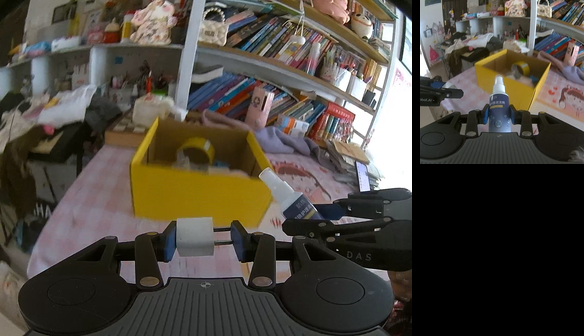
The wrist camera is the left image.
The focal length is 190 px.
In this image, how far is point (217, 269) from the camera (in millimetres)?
280

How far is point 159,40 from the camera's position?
516 mm

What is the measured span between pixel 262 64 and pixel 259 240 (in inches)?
31.17

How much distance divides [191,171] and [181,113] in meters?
0.31

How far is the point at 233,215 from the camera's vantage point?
1.099 feet

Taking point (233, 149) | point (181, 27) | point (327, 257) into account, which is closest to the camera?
point (327, 257)

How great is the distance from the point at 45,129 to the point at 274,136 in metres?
0.80

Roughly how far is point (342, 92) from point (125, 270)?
937mm

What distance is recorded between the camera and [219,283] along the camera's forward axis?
0.06 meters

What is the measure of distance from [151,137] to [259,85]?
548mm

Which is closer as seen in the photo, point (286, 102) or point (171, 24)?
point (171, 24)

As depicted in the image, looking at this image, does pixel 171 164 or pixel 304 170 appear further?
pixel 304 170

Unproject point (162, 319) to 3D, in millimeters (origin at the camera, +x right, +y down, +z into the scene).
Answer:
(-13, 40, 42)

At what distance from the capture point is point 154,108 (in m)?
0.50

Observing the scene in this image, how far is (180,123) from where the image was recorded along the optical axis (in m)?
0.44

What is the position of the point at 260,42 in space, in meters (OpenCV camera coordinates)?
(0.209, -0.532, 0.591)

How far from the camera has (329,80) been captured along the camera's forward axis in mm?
603

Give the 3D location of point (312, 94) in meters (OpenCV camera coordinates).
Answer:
(0.515, -0.408, 0.771)

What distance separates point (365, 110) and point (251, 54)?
0.70 meters

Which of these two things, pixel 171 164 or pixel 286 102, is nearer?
pixel 171 164

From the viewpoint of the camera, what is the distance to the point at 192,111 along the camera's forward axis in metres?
0.75

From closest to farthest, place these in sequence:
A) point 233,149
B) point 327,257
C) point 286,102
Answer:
point 327,257
point 233,149
point 286,102

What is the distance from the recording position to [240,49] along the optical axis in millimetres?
583
